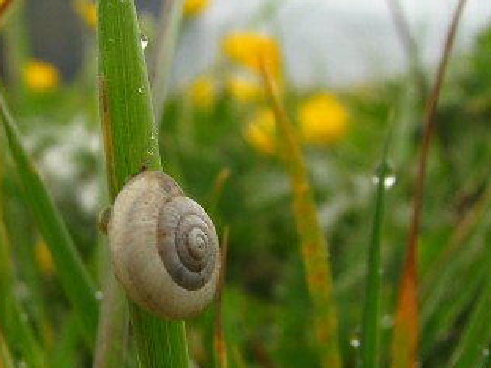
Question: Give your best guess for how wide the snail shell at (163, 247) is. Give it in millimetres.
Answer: approximately 13 mm

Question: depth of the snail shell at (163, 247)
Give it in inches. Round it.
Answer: approximately 5 in

